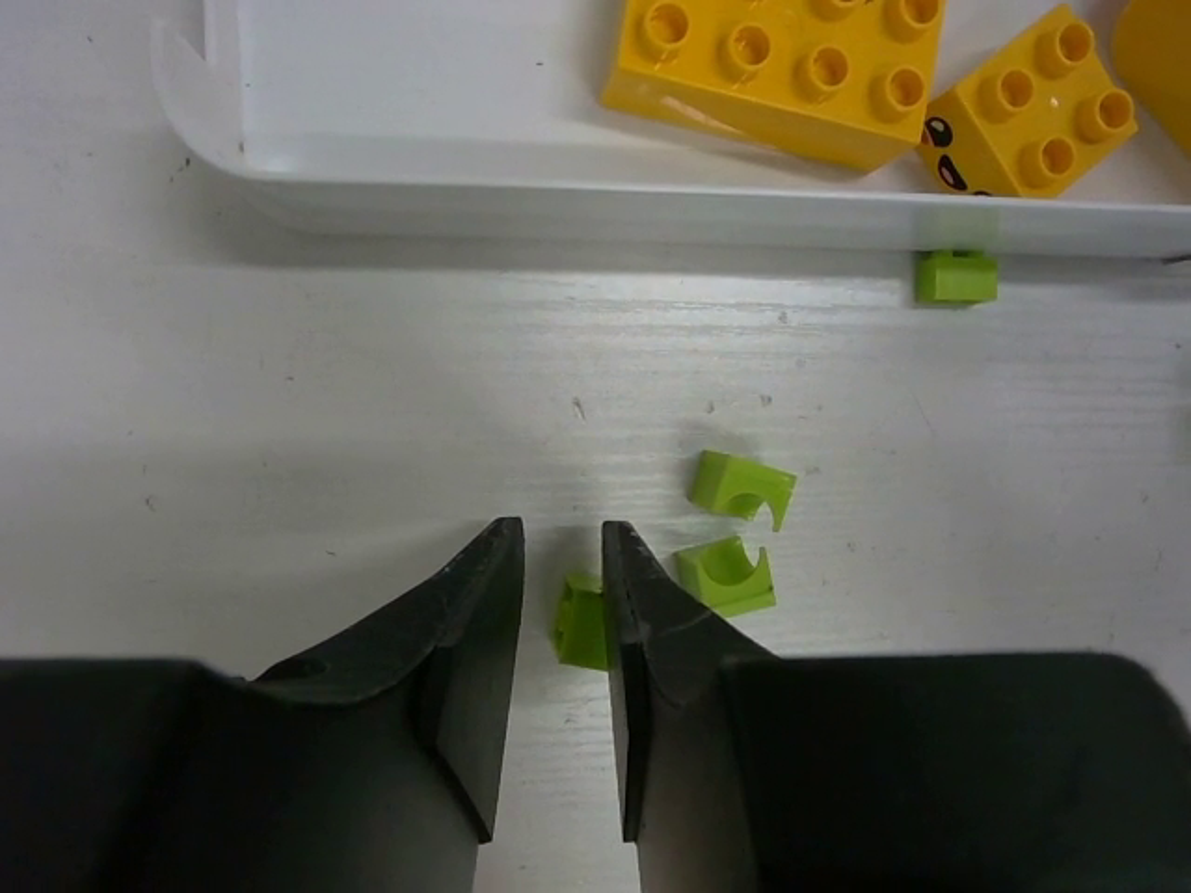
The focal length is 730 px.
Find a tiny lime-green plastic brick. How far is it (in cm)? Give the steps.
Pixel: (734, 484)
Opposite edges: (697, 475), (788, 503)
Span in the image = √((788 - 697)² + (503 - 475)²) = 95 px
Actual span ≈ 2.0 cm
Distance from the camera = focal length · actual span / span in the image = 730 · 2.0 / 95 = 15.4 cm
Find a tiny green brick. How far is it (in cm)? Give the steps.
Pixel: (581, 646)
Opposite edges: (575, 573), (581, 666)
Span in the image = √((581 - 575)² + (666 - 573)²) = 93 px
Actual span ≈ 2.0 cm
Distance from the camera = focal length · actual span / span in the image = 730 · 2.0 / 93 = 15.7 cm
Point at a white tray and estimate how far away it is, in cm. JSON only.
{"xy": [365, 116], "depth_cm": 14.6}
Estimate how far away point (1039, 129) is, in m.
0.149
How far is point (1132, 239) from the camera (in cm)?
15.8
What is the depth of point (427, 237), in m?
0.152
